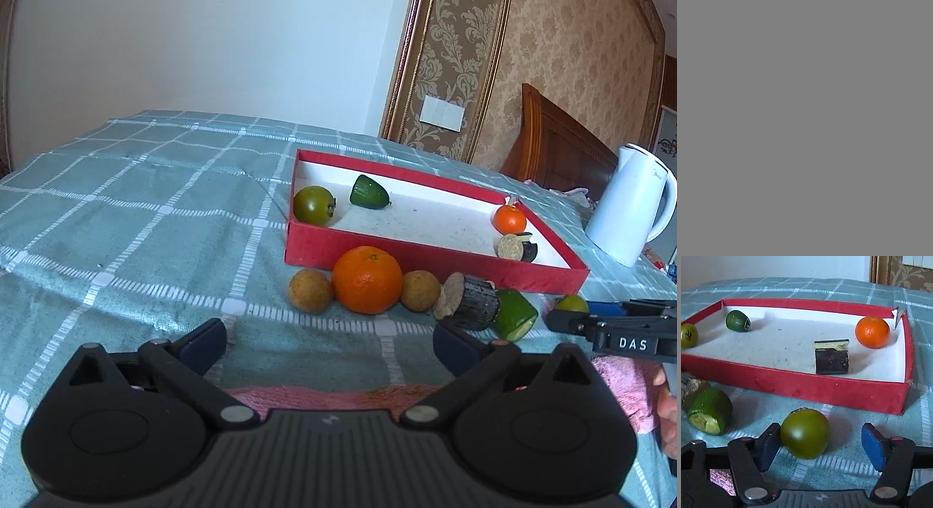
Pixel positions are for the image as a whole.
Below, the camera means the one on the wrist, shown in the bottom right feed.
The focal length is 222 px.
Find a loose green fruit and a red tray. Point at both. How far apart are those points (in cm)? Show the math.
Loose green fruit: at (805, 433), depth ≈ 13.9 cm
Red tray: at (824, 389), depth ≈ 18.3 cm
Gap across the image ≈ 2.8 cm
Depth gap = 18.3 − 13.9 = 4.4 cm
Total distance = √(gap across the image² + depth gap²) = √(2.8² + 4.4²) = 5.2 cm
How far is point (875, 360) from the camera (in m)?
0.26
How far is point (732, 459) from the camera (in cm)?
7.5
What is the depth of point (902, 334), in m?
0.27
